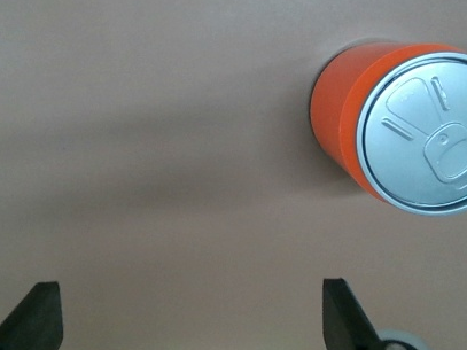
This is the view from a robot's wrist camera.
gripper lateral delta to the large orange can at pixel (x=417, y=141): Right: 21 centimetres.
